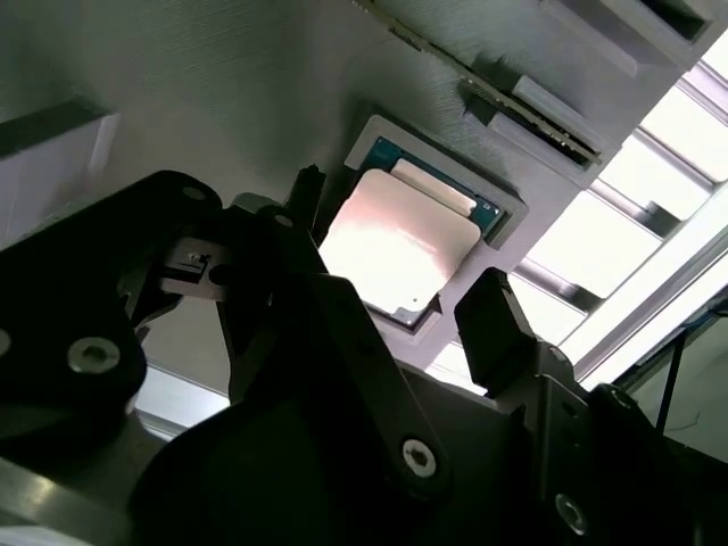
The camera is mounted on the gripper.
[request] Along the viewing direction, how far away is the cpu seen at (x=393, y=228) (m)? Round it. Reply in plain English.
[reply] The camera is 0.14 m from the cpu seen at (x=393, y=228).
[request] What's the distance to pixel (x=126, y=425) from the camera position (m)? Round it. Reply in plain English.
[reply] Roughly 0.06 m from the viewpoint.
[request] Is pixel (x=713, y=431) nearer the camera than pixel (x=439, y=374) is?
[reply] nope
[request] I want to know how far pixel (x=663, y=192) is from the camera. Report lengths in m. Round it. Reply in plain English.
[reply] Close to 0.16 m.
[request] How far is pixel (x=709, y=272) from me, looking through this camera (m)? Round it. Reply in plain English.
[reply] That's 0.17 m.
